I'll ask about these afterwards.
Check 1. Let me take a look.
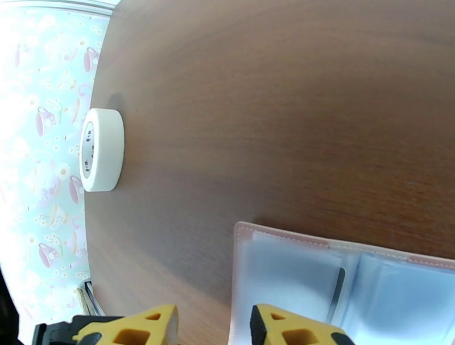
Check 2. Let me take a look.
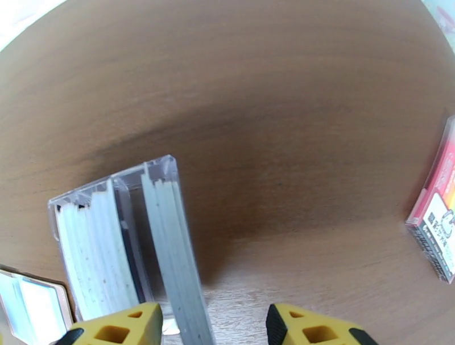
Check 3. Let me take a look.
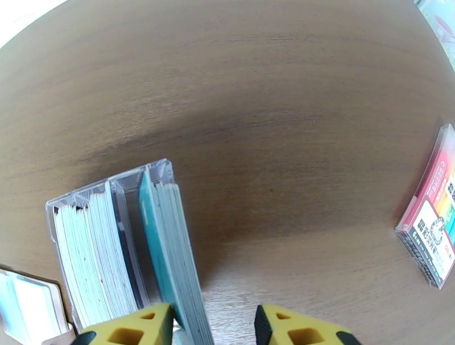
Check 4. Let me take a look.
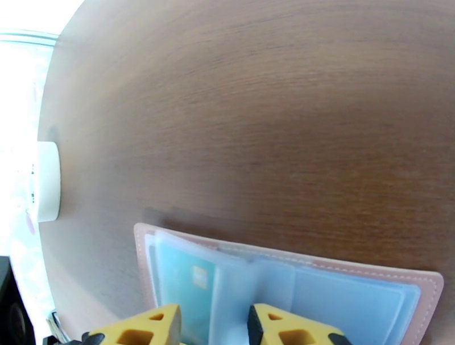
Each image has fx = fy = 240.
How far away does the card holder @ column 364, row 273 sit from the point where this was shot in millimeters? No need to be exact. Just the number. 74
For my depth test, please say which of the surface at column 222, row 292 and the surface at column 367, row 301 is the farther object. surface at column 222, row 292
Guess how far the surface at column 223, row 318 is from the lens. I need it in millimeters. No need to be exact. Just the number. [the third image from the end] 159
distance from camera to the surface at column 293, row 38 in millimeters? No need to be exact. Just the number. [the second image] 165
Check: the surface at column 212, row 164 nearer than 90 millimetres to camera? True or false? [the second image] False
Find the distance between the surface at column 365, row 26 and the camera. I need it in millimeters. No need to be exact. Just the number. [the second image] 160
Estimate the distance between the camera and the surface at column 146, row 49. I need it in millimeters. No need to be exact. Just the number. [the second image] 175
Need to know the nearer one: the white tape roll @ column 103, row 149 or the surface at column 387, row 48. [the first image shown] surface at column 387, row 48
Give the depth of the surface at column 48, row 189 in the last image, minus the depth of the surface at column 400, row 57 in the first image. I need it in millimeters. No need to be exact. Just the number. 162
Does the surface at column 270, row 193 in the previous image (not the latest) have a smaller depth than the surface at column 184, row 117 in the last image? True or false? False
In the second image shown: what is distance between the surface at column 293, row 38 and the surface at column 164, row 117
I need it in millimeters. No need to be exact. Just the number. 127
